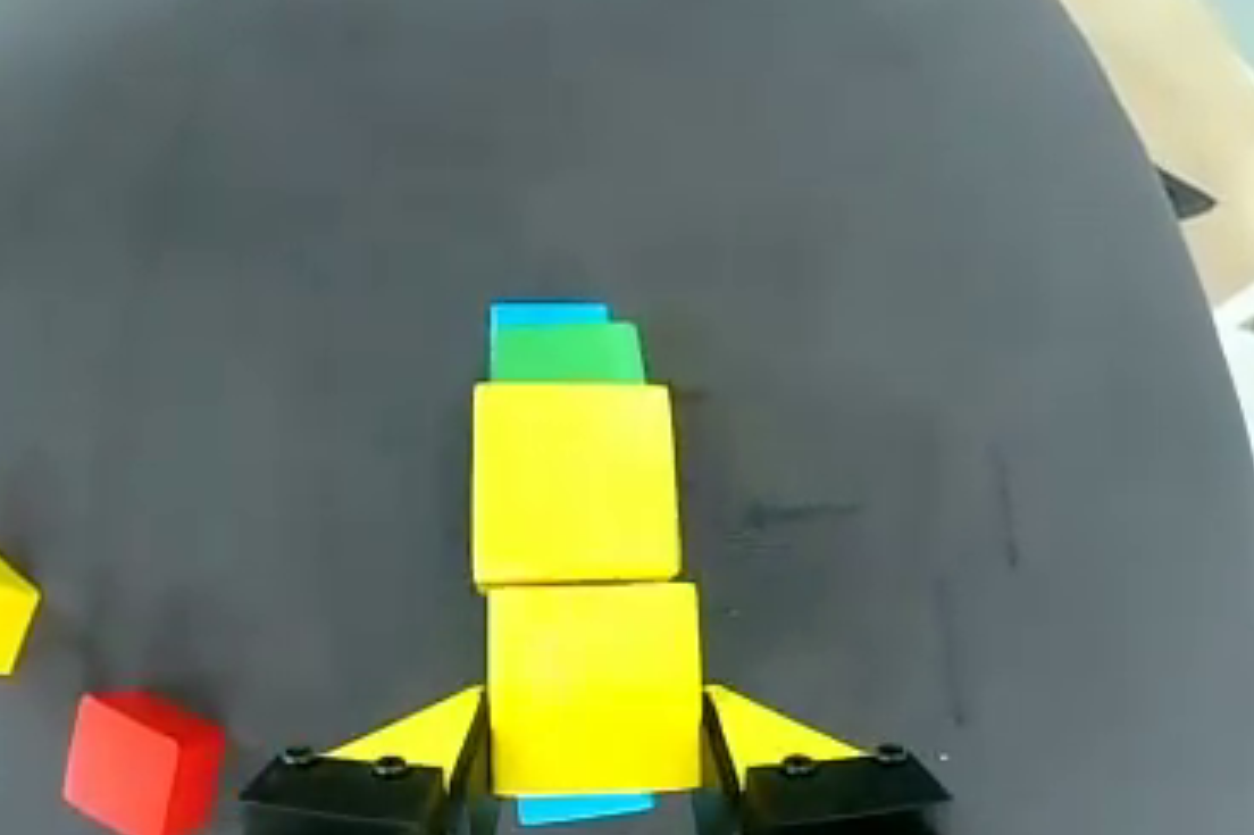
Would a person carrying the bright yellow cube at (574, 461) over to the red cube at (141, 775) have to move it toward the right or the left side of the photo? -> left
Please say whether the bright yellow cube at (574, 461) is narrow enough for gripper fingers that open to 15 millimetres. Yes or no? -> no
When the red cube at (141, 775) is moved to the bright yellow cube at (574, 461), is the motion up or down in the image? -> up
